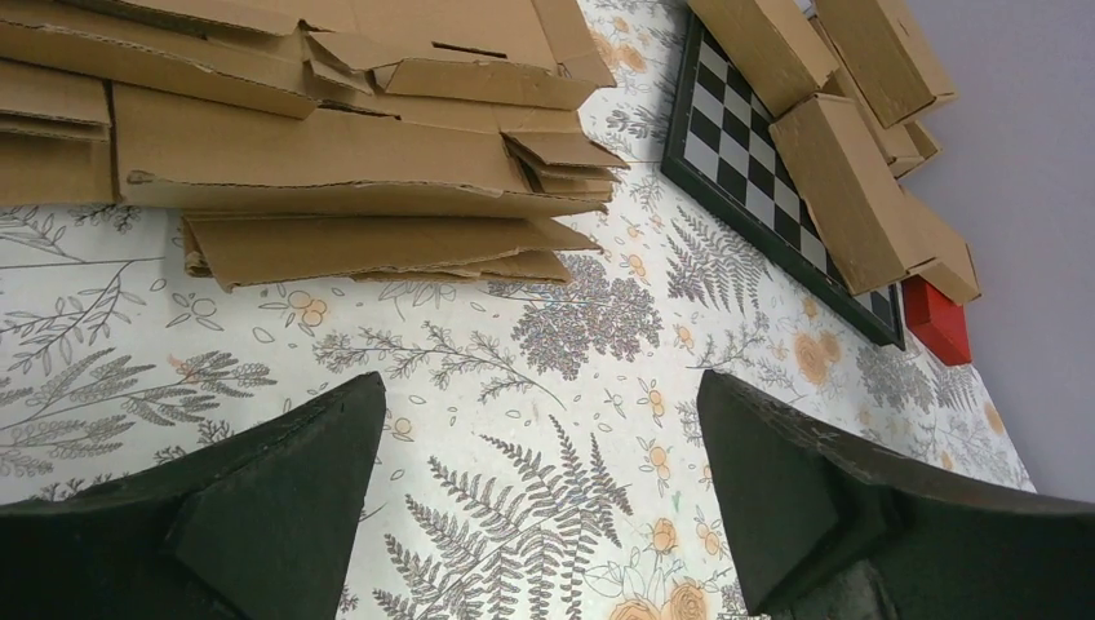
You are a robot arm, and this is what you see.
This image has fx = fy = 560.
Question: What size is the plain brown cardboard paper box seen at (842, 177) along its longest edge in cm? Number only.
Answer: 17.9

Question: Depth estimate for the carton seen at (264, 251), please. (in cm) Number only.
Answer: 20.1

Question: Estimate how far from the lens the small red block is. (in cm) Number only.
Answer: 60.1

